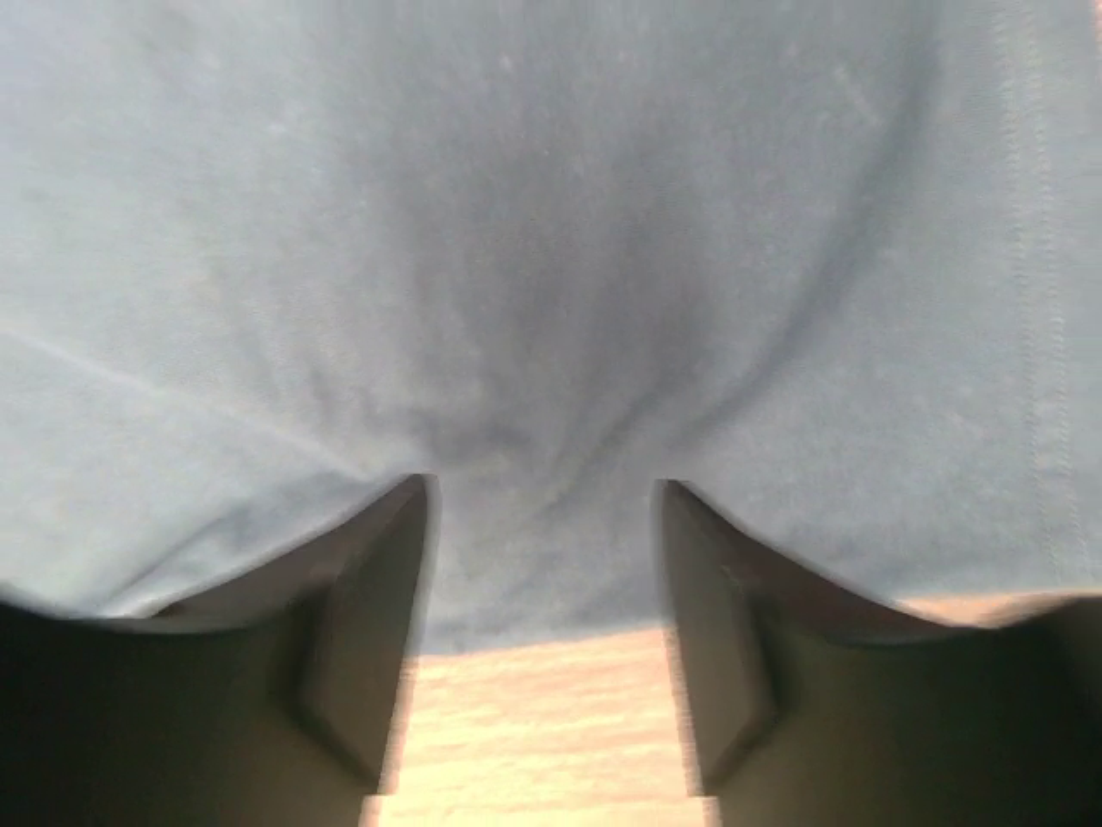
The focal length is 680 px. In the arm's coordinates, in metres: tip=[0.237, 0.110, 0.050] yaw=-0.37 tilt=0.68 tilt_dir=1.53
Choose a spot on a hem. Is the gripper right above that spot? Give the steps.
Hem: at (534, 586)
Where the gripper would land: (580, 446)
Error right in the image ≈ -0.013 m
Error up in the image ≈ -0.045 m
Image right, in the arm's axes = (cos(yaw), sin(yaw)) = (cos(-0.37), sin(-0.37)) = (0.932, -0.362)
Image up, in the arm's axes = (-sin(yaw), cos(yaw)) = (0.362, 0.932)
Move = error right × image right + error up × image up = -0.013 × (0.932, -0.362) + (-0.045) × (0.362, 0.932) = (-0.028, -0.037) m
Target = tip + move = (0.237, 0.110) + (-0.028, -0.037) = (0.209, 0.073) m
Distance to move = √((-0.028)² + (-0.037)²) = 0.046 m
Lined up (within 0.02 m)? 0.046 ≥ 0.02, so no
